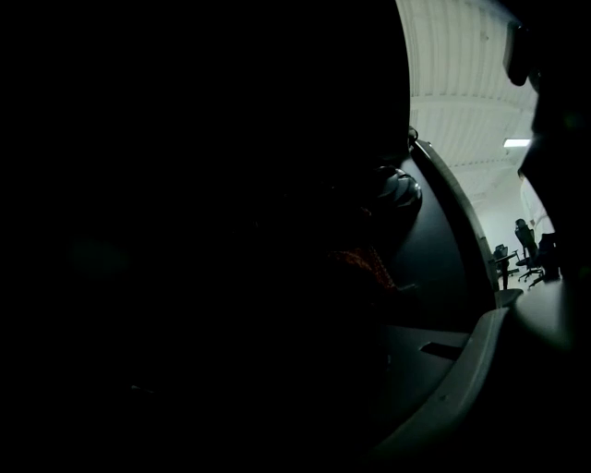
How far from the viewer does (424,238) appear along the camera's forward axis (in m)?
0.102

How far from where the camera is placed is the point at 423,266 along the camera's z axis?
94 millimetres
